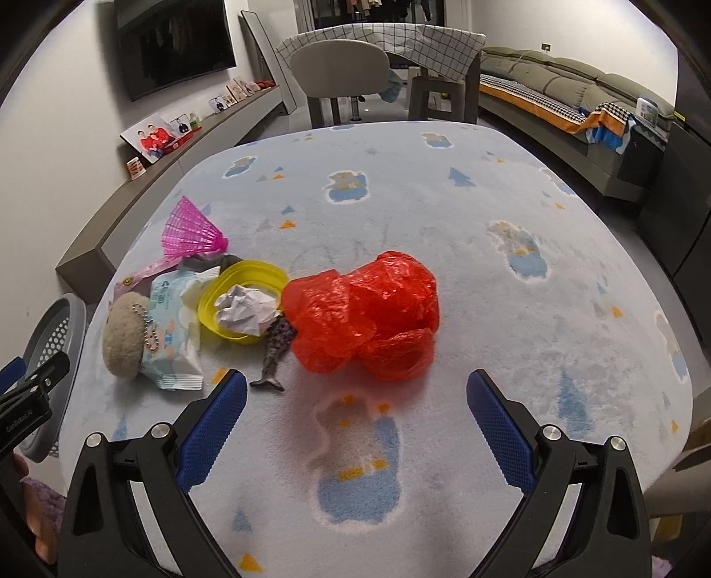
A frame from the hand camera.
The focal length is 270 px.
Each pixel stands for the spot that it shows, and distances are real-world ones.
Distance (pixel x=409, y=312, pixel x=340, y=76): 0.951m
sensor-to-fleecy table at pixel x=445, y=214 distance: 0.269m
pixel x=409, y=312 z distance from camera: 0.140m
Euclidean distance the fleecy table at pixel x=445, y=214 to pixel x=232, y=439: 0.280m
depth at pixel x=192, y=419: 0.072m
